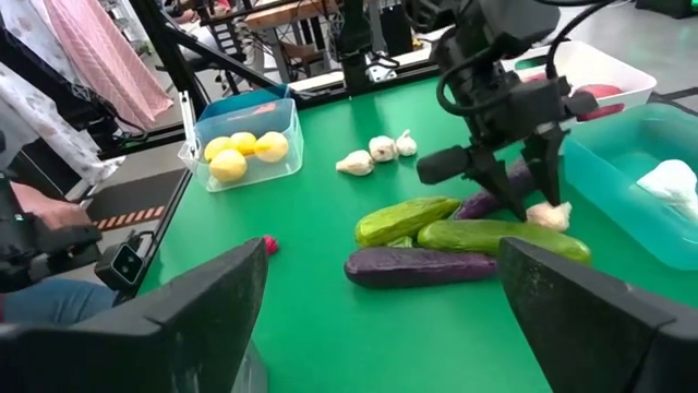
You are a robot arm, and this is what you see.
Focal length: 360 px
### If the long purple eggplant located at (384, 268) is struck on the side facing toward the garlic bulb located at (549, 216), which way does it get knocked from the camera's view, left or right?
left

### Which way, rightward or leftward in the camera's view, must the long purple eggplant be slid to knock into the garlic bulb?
rightward

